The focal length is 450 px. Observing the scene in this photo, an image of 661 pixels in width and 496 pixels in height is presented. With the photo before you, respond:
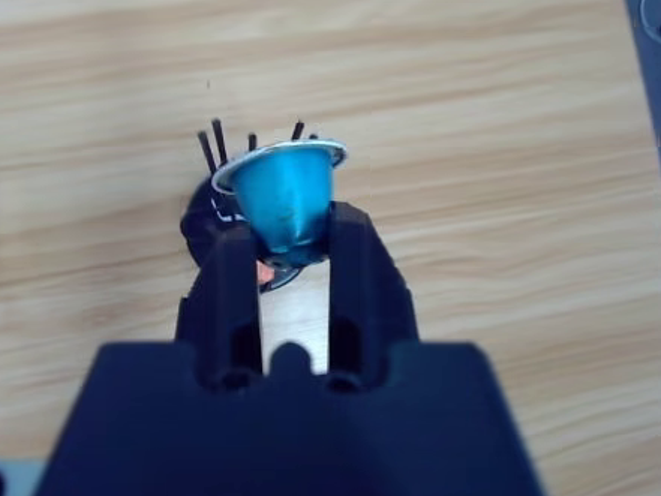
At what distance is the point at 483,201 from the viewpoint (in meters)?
0.414

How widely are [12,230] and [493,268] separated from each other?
1.331 feet

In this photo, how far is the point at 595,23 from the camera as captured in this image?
1.460ft

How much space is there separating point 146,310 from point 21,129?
177 millimetres

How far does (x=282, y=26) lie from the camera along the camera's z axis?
380 mm

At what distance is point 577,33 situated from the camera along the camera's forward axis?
1.444 ft

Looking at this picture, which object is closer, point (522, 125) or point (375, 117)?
point (375, 117)

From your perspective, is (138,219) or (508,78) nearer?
(138,219)

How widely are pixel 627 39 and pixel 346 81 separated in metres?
0.284

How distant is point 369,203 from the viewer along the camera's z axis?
0.391 meters

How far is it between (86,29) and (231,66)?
0.122 metres

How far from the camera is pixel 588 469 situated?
425 millimetres

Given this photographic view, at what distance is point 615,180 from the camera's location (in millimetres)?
443

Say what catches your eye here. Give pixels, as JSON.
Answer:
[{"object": "blue capsule", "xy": [282, 194]}]

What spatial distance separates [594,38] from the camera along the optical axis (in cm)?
44.4

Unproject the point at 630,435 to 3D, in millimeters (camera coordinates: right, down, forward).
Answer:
(274, 172, 435)

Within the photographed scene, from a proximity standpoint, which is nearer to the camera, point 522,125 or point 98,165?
point 98,165

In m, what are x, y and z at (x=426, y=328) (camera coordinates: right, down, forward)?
(0.083, 0.070, 0.398)
